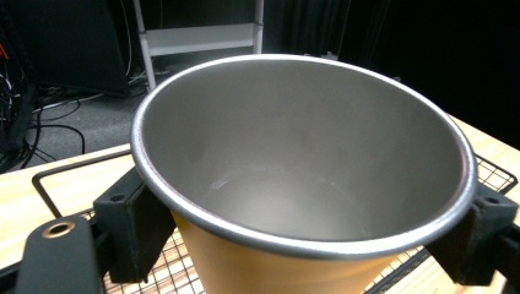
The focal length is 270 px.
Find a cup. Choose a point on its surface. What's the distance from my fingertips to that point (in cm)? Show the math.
Where the fingertips would meet: pixel (282, 164), depth ~ 11.4 cm
Cup: pixel (294, 184), depth ~ 12.2 cm
Ahead = object depth - fingertip depth = 12.2 - 11.4 = 0.8 cm
Right of the fingertips ~ 0.6 cm
Down from the fingertips ~ 1.0 cm
Straight-line distance = sqrt(ahead**2 + right**2 + down**2) = sqrt(0.8**2 + 0.6**2 + 1.0**2) = 1.4 cm
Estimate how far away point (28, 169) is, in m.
0.320
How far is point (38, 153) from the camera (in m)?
1.221
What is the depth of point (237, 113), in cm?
9.6
